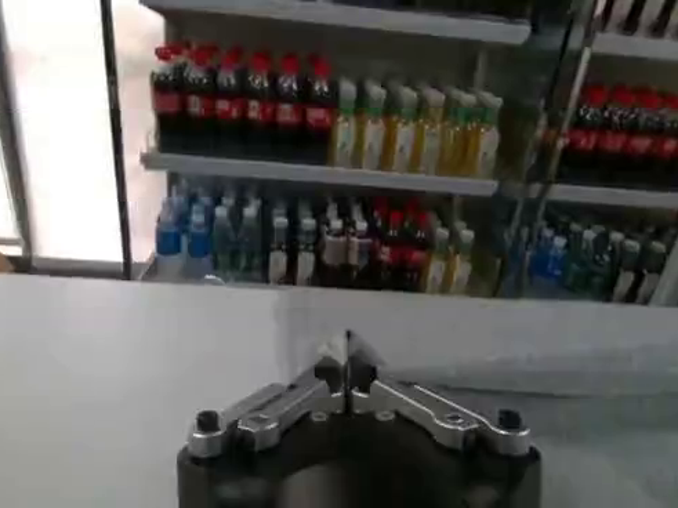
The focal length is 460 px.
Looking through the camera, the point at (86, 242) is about 1806 millimeters away.
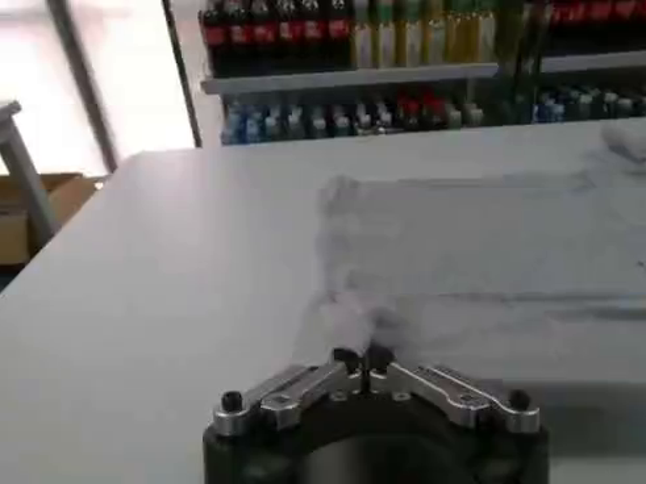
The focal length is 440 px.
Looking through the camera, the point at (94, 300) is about 351 millimeters away.
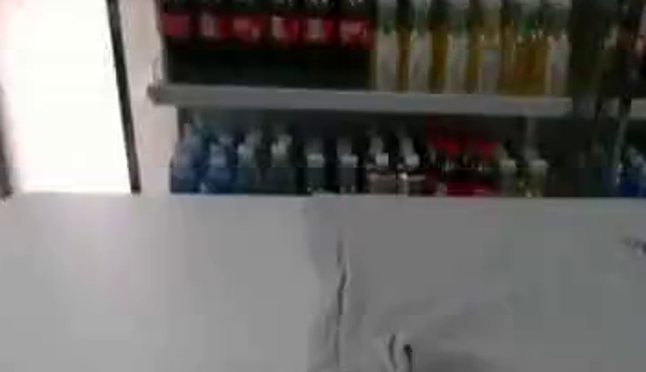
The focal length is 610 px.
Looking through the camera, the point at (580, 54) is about 1264 millimeters away.
